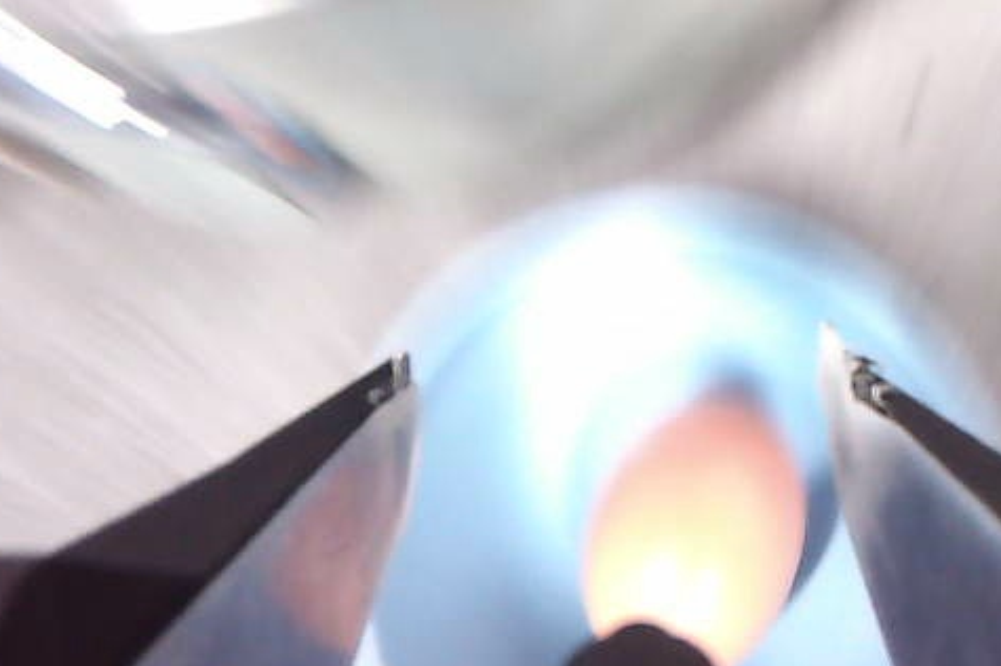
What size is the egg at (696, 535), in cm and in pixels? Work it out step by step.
Actual size ≈ 4.5 cm
Edge pixels: (668, 630), (740, 394)
Apparent size = √((740 - 668)² + (630 - 394)²) = 247 px
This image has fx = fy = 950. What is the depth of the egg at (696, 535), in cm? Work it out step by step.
Depth = focal length · actual size / apparent size = 950 · 4.5 / 247 = 17.3 cm
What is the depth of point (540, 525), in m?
0.203
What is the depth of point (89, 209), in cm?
23.9
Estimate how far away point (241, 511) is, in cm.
8.7
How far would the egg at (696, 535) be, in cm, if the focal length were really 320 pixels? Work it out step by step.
Depth = focal length · actual size / apparent size = 320 · 4.5 / 247 = 5.8 cm
